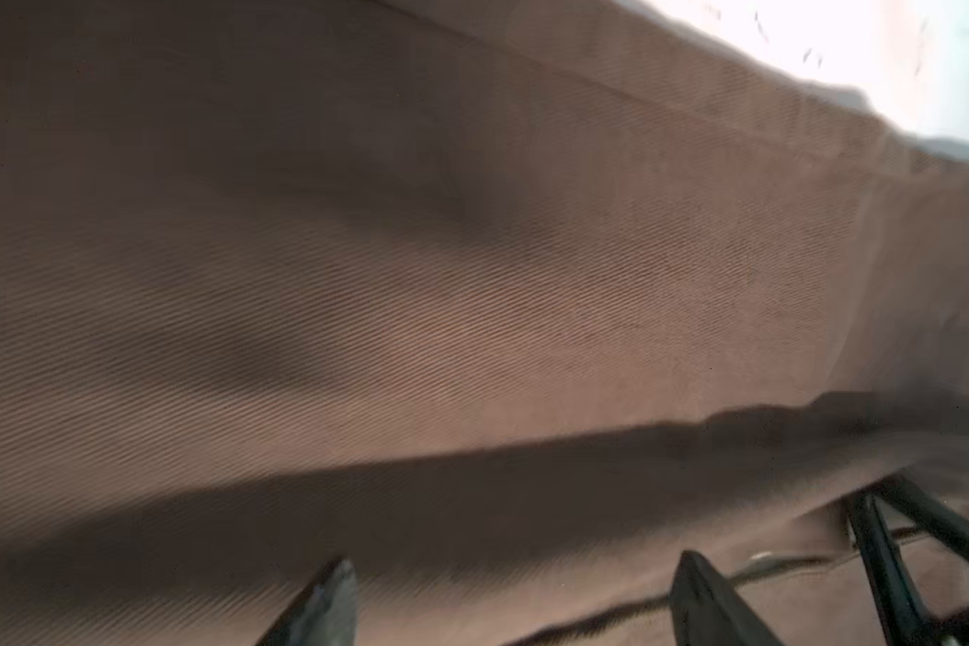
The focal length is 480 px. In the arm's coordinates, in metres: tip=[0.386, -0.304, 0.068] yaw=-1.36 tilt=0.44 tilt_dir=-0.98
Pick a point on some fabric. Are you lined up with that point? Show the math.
Fabric: pixel (342, 248)
Going straight down, the gripper lands at: (440, 433)
Error right in the image ≈ -0.021 m
Error up in the image ≈ 0.053 m
Image right, in the arm's axes = (cos(yaw), sin(yaw)) = (cos(-1.36), sin(-1.36)) = (0.209, -0.978)
Image up, in the arm's axes = (-sin(yaw), cos(yaw)) = (0.978, 0.209)
Move = error right × image right + error up × image up = -0.021 × (0.209, -0.978) + 0.053 × (0.978, 0.209) = (0.047, 0.032) m
Target = tip + move = (0.386, -0.304) + (0.047, 0.032) = (0.433, -0.272) m
Length of the move = √(0.047² + 0.032²) = 0.057 m
Lined up (within 0.02 m)? 0.057 ≥ 0.02, so no
